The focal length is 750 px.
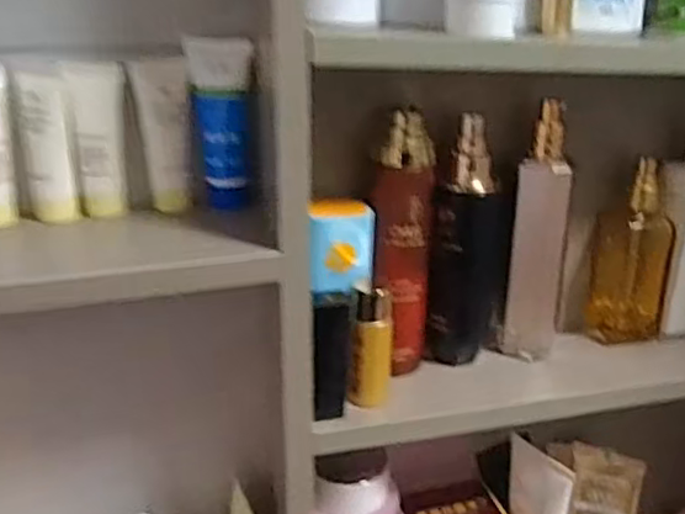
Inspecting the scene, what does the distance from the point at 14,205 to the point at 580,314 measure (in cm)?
38.9

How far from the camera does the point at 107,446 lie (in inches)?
21.28

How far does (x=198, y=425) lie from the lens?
0.536m

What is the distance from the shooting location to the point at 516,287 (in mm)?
502

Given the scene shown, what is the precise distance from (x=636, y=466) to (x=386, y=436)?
7.96 inches

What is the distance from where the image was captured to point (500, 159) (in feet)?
1.655

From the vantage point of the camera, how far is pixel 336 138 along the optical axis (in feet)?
1.497

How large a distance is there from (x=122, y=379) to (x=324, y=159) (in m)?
0.205

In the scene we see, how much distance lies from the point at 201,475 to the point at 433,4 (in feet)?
1.154

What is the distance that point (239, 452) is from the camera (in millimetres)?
543

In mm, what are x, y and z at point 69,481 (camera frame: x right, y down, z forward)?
(-184, 151, 551)

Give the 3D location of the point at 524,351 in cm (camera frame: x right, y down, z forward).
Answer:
(12.7, 6.6, 52.1)

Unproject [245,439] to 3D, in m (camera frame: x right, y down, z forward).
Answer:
(-0.065, 0.124, 0.538)

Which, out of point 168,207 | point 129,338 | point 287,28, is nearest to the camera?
point 287,28

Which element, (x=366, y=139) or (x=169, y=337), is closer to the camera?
(x=366, y=139)

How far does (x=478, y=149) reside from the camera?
18.20 inches

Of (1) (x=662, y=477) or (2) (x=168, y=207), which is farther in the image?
(1) (x=662, y=477)

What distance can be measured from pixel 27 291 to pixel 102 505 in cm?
17.5

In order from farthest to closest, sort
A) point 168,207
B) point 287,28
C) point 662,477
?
point 662,477
point 168,207
point 287,28

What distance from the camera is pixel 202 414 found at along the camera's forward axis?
53.2 centimetres

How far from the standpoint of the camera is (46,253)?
18.15 inches

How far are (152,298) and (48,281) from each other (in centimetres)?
6.1

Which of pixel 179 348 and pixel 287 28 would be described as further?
pixel 179 348
